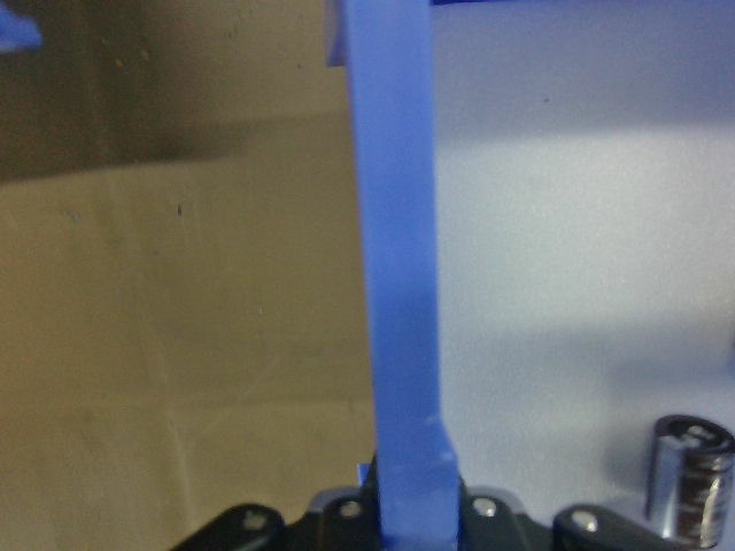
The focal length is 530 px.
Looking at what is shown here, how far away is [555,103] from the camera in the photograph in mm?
285

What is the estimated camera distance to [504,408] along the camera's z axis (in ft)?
1.121

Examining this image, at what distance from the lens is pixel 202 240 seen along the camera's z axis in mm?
303

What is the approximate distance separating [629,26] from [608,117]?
0.150 ft

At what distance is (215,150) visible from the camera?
0.945ft

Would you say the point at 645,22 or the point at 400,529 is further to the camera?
the point at 645,22

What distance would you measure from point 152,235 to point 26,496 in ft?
0.681

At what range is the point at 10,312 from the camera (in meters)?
0.313

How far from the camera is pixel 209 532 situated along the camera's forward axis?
0.341 ft

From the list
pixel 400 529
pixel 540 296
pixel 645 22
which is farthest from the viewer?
pixel 540 296

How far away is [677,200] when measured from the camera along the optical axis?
303 mm

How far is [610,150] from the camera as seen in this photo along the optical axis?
29.3cm

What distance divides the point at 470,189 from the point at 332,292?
0.325 ft

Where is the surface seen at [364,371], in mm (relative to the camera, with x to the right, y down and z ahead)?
(-5, 60, 331)

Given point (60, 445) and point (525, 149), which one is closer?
point (525, 149)

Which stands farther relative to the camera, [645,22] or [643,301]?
[643,301]

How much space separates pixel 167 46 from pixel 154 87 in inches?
0.86

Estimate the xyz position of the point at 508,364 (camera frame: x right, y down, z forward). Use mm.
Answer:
(85, 56, 332)

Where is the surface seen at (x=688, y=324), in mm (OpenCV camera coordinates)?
(195, 31, 327)

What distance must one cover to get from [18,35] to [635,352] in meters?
0.389

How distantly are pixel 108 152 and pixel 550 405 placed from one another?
0.303 meters

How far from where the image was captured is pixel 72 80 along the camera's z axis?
27.5cm

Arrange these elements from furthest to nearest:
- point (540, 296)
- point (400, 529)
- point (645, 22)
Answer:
point (540, 296) → point (645, 22) → point (400, 529)
